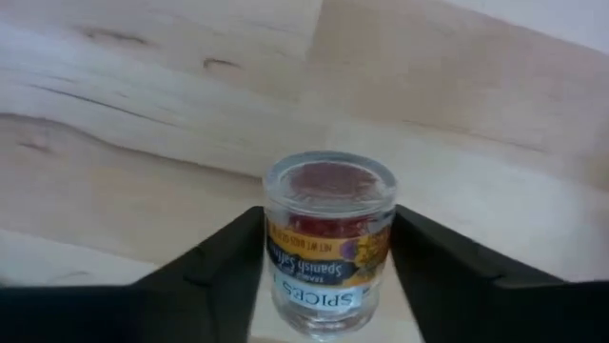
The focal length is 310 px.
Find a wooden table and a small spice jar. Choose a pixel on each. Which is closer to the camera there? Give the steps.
Wooden table: pixel (115, 114), depth ~ 11.6 cm
Small spice jar: pixel (328, 242), depth ~ 8.5 cm
Comparison: 8.5 < 11.6
Closer: small spice jar
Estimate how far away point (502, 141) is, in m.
0.12
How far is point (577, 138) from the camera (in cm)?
11.4
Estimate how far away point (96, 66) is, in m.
0.11
